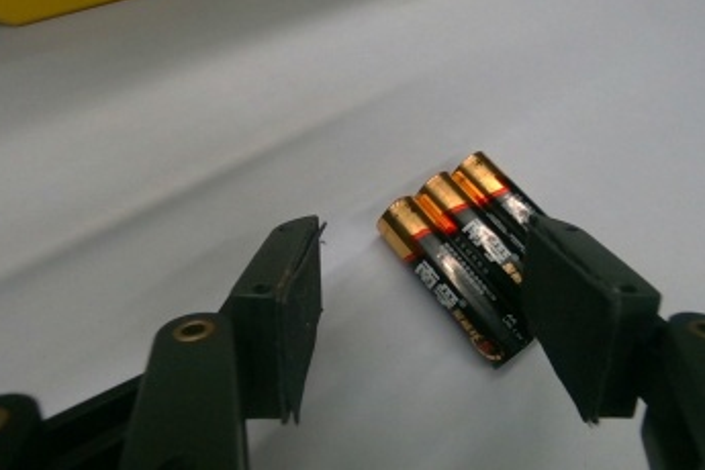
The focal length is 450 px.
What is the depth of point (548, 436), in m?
0.108
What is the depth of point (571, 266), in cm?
7.7
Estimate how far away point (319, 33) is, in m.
0.172
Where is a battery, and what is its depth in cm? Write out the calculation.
Pixel: (417, 242)
Edges: (388, 206), (512, 353)
Size in the image = sqrt((512 - 388)^2 + (353 - 206)^2) = 192 px
Actual size ≈ 5.0 cm
Depth = focal length * actual size / size in the image = 450 * 5.0 / 192 = 11.7 cm
